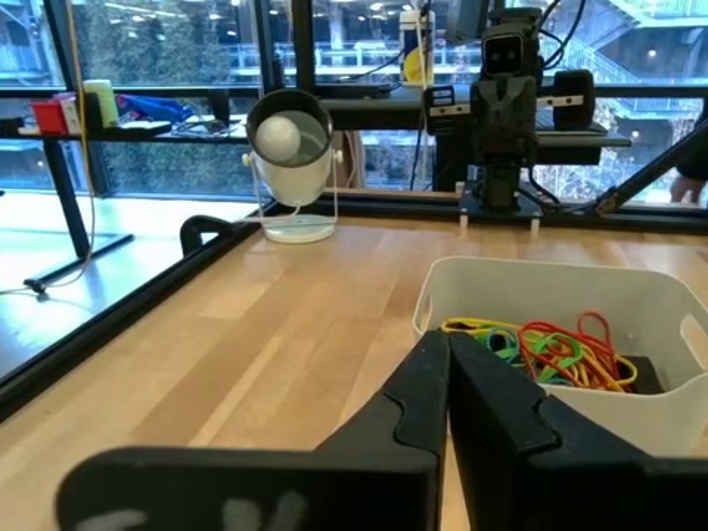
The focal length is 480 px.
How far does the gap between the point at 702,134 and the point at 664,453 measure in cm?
52.8

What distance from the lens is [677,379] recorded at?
12.85 inches

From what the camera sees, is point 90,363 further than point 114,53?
No

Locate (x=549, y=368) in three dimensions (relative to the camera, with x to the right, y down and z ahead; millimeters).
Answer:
(139, 73, 328)

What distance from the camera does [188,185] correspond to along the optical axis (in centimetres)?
403.0

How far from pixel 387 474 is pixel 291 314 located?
0.462 meters

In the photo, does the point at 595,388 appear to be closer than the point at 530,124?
Yes

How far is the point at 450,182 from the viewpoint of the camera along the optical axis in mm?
1048

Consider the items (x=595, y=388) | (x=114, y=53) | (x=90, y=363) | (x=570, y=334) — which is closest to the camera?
(x=595, y=388)

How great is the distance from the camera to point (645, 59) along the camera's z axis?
2.719 m

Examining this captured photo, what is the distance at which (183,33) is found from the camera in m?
3.267

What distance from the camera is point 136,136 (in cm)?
204.5

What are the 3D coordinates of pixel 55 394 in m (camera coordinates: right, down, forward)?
(-0.233, 0.101, 0.386)

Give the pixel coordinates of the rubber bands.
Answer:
(559, 354)

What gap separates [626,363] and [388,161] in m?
2.764

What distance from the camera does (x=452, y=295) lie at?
0.409 m

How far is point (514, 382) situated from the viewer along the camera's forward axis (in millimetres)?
76

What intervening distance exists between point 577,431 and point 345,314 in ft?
1.404
